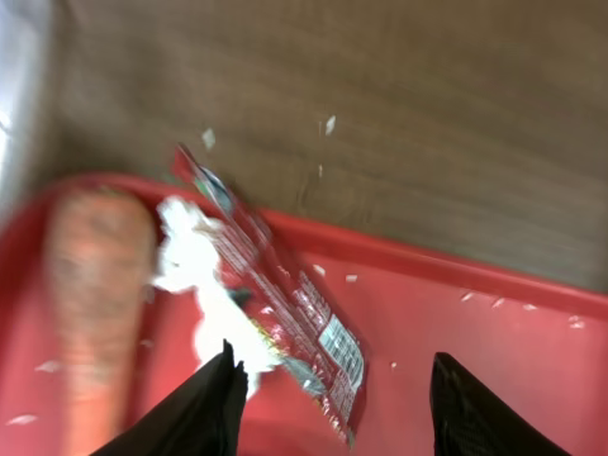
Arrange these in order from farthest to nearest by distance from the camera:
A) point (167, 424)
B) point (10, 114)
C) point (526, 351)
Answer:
1. point (526, 351)
2. point (10, 114)
3. point (167, 424)

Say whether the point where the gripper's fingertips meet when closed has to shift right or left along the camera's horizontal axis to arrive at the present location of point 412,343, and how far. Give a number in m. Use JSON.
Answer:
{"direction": "right", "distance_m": 0.051}

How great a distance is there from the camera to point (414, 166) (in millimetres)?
221

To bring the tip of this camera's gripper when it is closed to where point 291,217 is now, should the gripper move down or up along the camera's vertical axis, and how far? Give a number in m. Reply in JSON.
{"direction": "up", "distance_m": 0.039}

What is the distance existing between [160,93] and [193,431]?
6.56 inches

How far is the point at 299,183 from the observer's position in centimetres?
20.8

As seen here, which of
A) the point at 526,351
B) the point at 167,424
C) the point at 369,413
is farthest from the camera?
the point at 526,351

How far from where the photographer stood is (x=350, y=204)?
0.698ft

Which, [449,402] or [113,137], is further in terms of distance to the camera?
[113,137]

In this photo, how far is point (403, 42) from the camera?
220 millimetres

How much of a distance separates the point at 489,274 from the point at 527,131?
0.094m

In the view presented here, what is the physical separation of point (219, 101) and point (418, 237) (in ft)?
0.405

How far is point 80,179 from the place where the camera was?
0.187 meters

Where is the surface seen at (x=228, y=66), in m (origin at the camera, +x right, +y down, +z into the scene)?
(-0.036, -0.078, 0.202)

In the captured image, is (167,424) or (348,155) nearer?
(167,424)

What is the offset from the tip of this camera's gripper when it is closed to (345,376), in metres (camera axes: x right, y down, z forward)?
(0.013, 0.038, 0.102)

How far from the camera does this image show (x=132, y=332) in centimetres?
17.4

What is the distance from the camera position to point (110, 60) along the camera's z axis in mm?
192

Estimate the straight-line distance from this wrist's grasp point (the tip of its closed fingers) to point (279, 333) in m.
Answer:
0.075

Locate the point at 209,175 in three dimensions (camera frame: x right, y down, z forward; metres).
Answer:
(-0.043, -0.024, 0.195)

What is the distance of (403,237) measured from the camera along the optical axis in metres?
0.218

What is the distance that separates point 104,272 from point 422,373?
16.2 centimetres

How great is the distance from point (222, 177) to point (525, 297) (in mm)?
179

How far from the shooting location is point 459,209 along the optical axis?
225mm

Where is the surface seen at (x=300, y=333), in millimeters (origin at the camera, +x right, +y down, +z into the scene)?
(-1, 45, 177)

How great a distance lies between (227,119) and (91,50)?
65 millimetres
